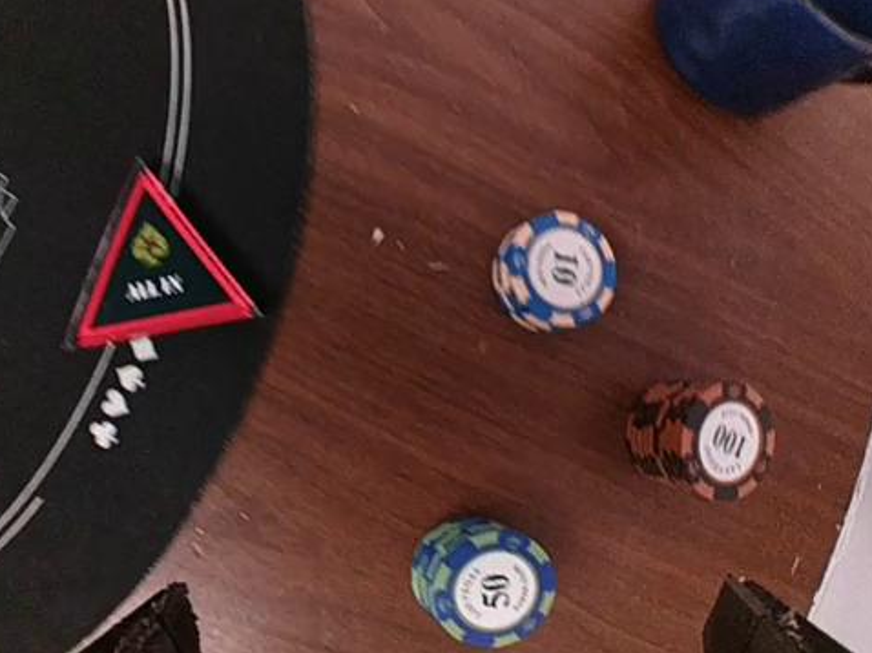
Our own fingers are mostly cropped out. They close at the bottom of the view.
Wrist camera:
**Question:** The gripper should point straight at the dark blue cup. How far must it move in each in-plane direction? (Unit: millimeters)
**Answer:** Right: 113 millimetres, then up: 111 millimetres.

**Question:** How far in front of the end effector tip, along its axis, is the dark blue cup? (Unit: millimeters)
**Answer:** Approx. 140 millimetres.

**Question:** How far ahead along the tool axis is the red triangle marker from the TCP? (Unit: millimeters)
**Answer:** Approx. 113 millimetres.

